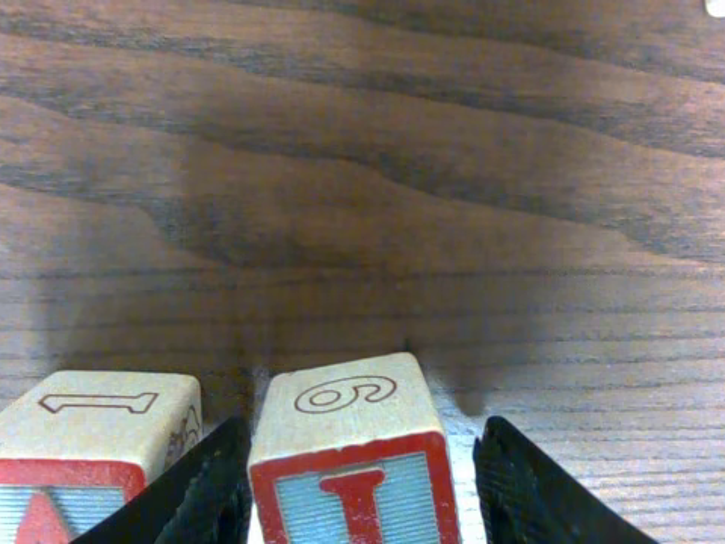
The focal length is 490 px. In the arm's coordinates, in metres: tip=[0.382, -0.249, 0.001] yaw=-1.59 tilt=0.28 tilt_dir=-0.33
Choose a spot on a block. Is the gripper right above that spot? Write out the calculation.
Block: pixel (349, 473)
Where the gripper would land: (356, 446)
Gap right in the picture ≈ -0.003 m
Gap up in the picture ≈ 0.010 m (as if seen from straight overhead; perspective puts the point's pixel below the landing spot)
Picture right, in the arm's axes = (cos(yaw), sin(yaw)) = (cos(-1.59), sin(-1.59)) = (-0.019, -1.000)
Picture up, in the arm's axes = (-sin(yaw), cos(yaw)) = (1.000, -0.019)
Move = gap right × picture right + gap up × picture up = -0.003 × (-0.019, -1.000) + 0.010 × (1.000, -0.019) = (0.010, 0.003) m
Target = tip + move = (0.382, -0.249) + (0.010, 0.003) = (0.392, -0.246) m
Length of the move = √(0.010² + 0.003²) = 0.010 m
Lined up (within 0.02 m)? 0.010 < 0.02, so yes
